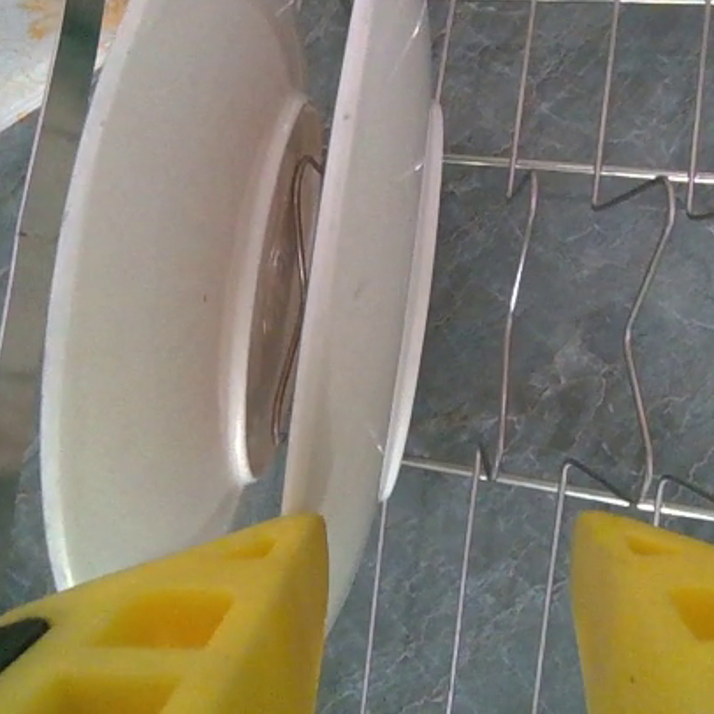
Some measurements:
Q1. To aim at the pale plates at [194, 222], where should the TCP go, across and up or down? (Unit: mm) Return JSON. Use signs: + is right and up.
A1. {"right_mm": -47, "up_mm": 27}

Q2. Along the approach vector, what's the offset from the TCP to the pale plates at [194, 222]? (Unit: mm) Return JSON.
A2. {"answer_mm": 51}

